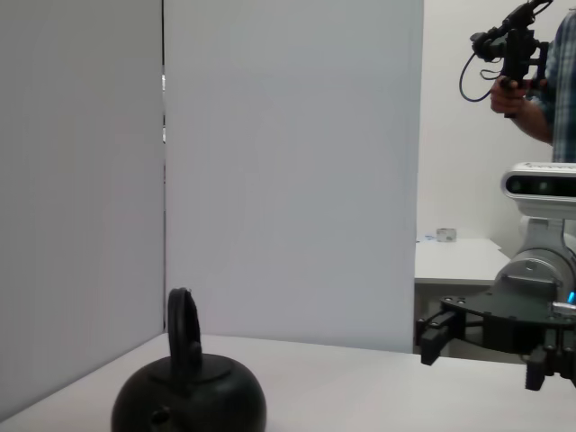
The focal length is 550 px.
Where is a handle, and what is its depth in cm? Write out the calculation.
Pixel: (183, 312)
Endpoints: (180, 288), (187, 376)
Size in pixels = √((187 − 180)² + (376 − 288)²) = 88 px
Physical size ≈ 7.4 cm
Depth = focal length × physical size / size in pixels = 550 × 7.4 / 88 = 46.2 cm
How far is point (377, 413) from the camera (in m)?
0.599
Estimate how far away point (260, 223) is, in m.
0.847
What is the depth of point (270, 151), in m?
0.830
